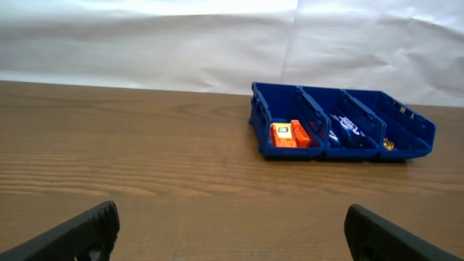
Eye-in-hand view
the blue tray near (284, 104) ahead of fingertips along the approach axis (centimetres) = 41.3
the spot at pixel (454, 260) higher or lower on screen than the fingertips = lower
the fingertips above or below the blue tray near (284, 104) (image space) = below
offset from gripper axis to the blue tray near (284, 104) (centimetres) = right by 9.7; down by 10.0
